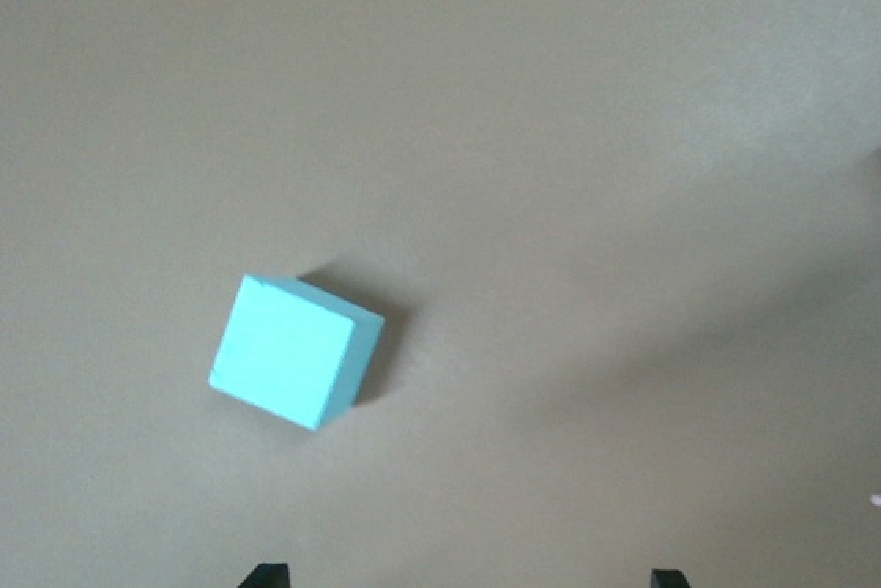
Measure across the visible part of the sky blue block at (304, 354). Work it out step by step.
True span ≈ 7.4 cm
Edge pixels: (228, 324), (362, 378)
Span in the image = √((362 − 228)² + (378 − 324)²) = 144 px
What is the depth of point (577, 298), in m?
0.345
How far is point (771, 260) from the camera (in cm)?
33.9
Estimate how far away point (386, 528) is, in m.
0.357
